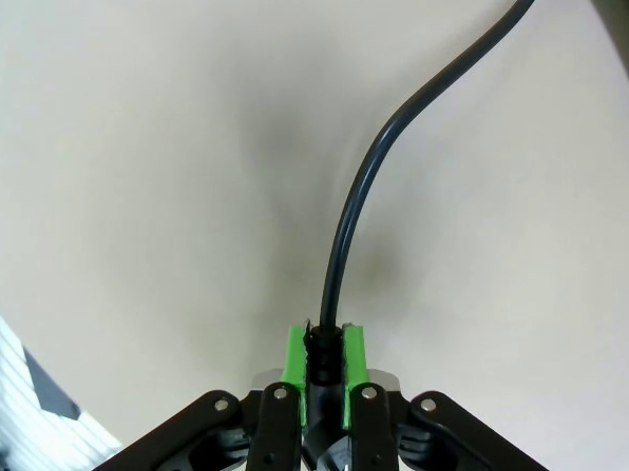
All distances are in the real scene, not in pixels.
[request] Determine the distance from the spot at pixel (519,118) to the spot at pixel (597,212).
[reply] 0.074 m.
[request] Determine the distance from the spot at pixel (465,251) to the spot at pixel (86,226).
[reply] 0.189 m.
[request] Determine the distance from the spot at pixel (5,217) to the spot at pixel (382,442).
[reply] 0.218 m.
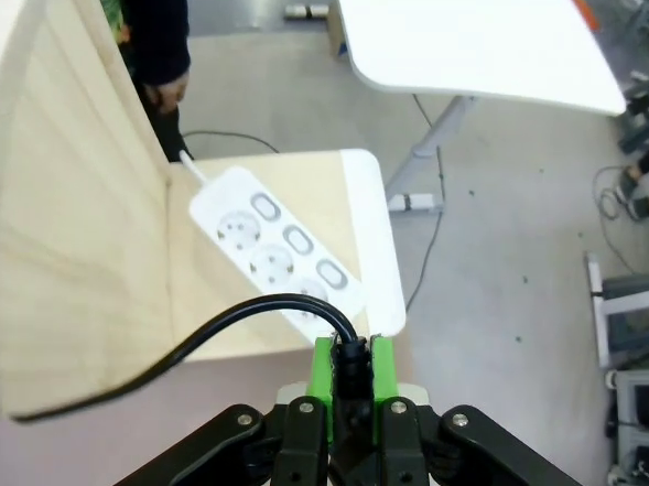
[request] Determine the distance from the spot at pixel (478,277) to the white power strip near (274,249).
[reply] 1.286 m.
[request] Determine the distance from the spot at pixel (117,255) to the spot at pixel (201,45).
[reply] 1.619 m.
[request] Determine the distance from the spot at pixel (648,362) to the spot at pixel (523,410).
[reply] 0.695 m.
